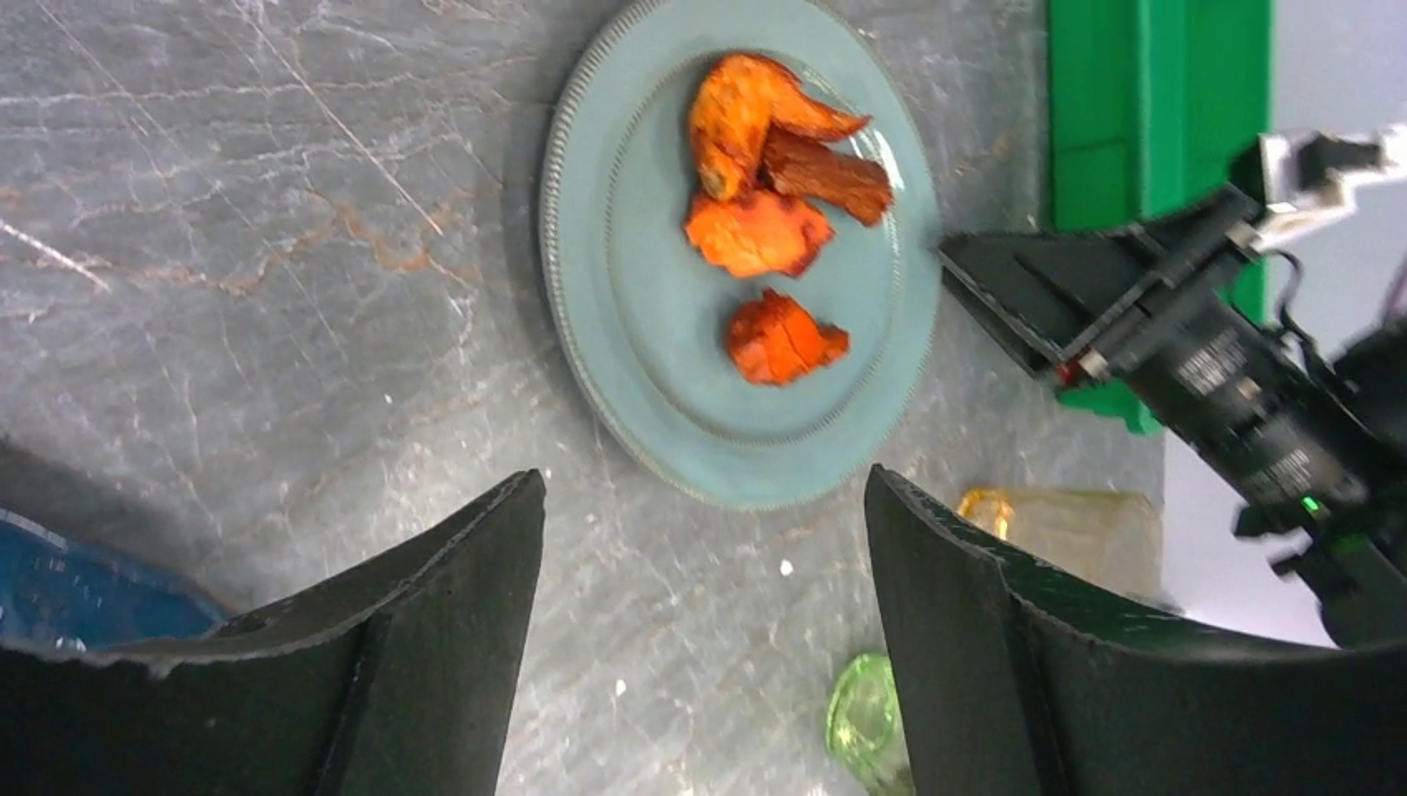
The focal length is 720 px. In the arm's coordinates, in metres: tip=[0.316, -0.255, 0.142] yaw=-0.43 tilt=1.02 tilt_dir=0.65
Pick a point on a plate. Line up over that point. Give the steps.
Plate: pixel (754, 446)
Where the gripper would land: (481, 448)
Gap right in the image ≈ 0.122 m
Gap up in the image ≈ -0.006 m
Image right, in the arm's axes = (cos(yaw), sin(yaw)) = (cos(-0.43), sin(-0.43)) = (0.909, -0.417)
Image up, in the arm's axes = (-sin(yaw), cos(yaw)) = (0.417, 0.909)
Move = gap right × image right + gap up × image up = 0.122 × (0.909, -0.417) + (-0.006) × (0.417, 0.909) = (0.108, -0.056) m
Target = tip + move = (0.316, -0.255) + (0.108, -0.056) = (0.424, -0.311) m
Length of the move = √(0.108² + (-0.056)²) = 0.122 m
Lined up before moving (within 0.02 m)? 0.122 ≥ 0.02, so no
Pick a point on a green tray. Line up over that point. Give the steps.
Green tray: pixel (1135, 78)
Where the gripper would land: (481, 448)
Gap right in the image ≈ 0.362 m
Gap up in the image ≈ 0.202 m
Image right, in the arm's axes = (cos(yaw), sin(yaw)) = (cos(-0.43), sin(-0.43)) = (0.909, -0.417)
Image up, in the arm's axes = (-sin(yaw), cos(yaw)) = (0.417, 0.909)
Move = gap right × image right + gap up × image up = 0.362 × (0.909, -0.417) + 0.202 × (0.417, 0.909) = (0.413, 0.033) m
Target = tip + move = (0.316, -0.255) + (0.413, 0.033) = (0.729, -0.222) m
Length of the move = √(0.413² + 0.033²) = 0.414 m
Lined up before moving (within 0.02 m)? 0.414 ≥ 0.02, so no
